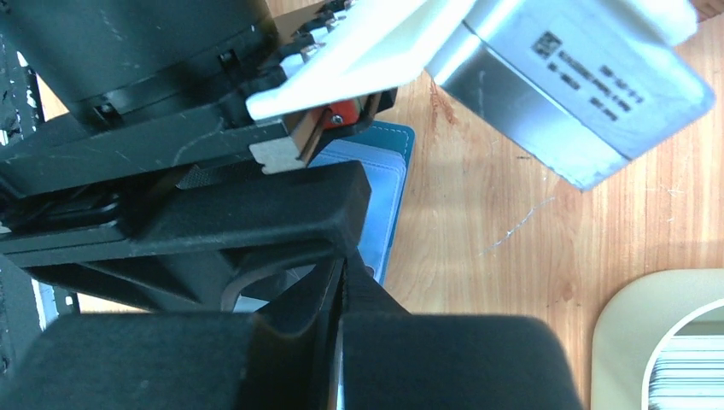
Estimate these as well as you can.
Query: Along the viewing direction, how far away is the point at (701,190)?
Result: Approximately 172 mm
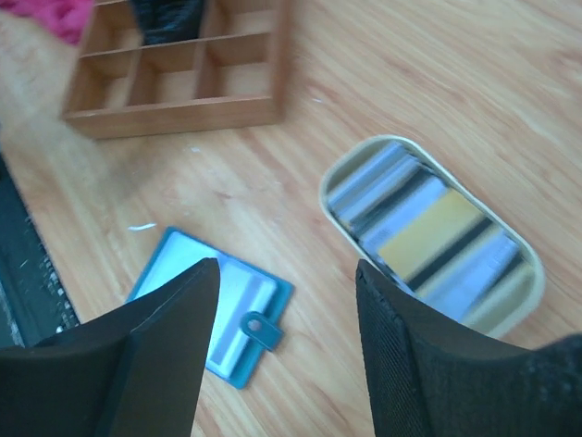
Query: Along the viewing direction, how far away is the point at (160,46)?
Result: Approximately 467 mm
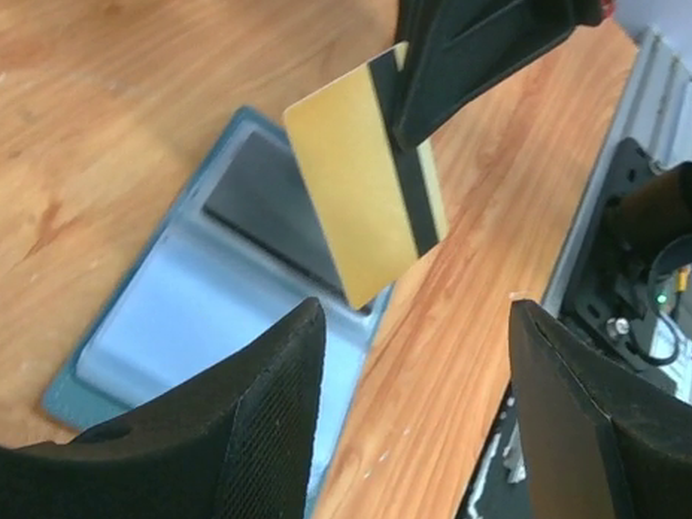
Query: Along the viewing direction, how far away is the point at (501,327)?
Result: Approximately 345 mm
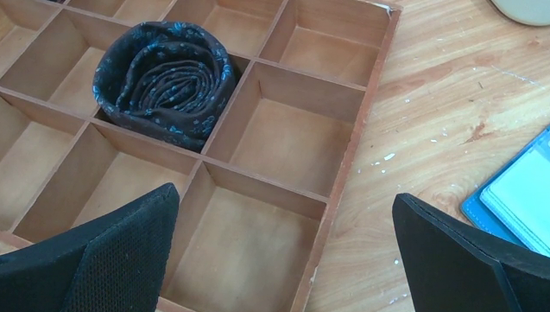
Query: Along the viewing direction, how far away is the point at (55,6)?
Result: Approximately 303 mm
